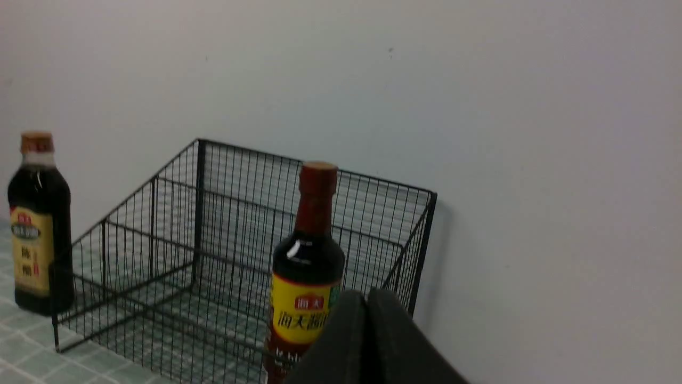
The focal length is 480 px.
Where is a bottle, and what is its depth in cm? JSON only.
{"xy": [39, 193], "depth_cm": 59.1}
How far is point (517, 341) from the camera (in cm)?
58.7
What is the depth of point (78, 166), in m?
0.820
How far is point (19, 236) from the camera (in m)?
0.612
